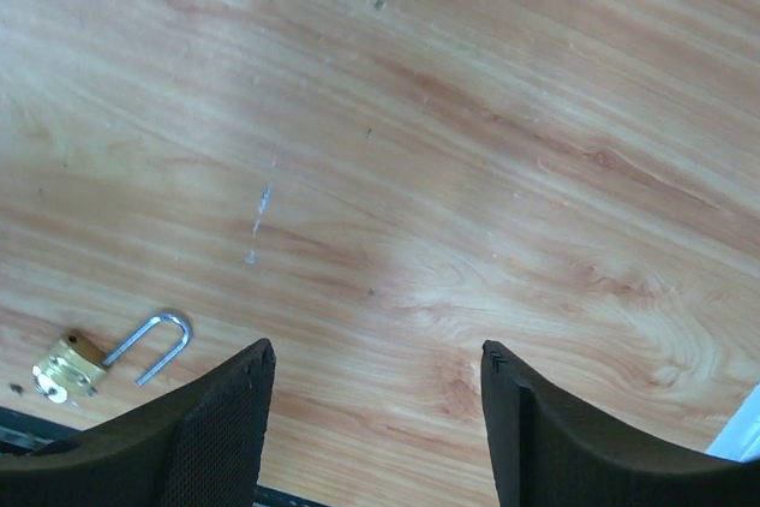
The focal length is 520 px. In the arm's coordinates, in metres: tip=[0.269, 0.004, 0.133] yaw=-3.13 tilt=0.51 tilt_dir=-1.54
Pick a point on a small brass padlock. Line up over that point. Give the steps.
Small brass padlock: at (73, 365)
Going straight down, the gripper lands at: (391, 239)
Gap right in the picture ≈ -0.176 m
Gap up in the picture ≈ -0.071 m
Picture right, in the arm's axes = (cos(yaw), sin(yaw)) = (cos(-3.13), sin(-3.13)) = (-1.000, -0.012)
Picture up, in the arm's axes = (-sin(yaw), cos(yaw)) = (0.012, -1.000)
Move = gap right × picture right + gap up × picture up = -0.176 × (-1.000, -0.012) + (-0.071) × (0.012, -1.000) = (0.175, 0.073) m
Goal = tip + move = (0.269, 0.004) + (0.175, 0.073) = (0.444, 0.077) m
Distance to move = √(0.175² + 0.073²) = 0.190 m
Lined up before the move (within 0.02 m)? 0.190 ≥ 0.02, so no
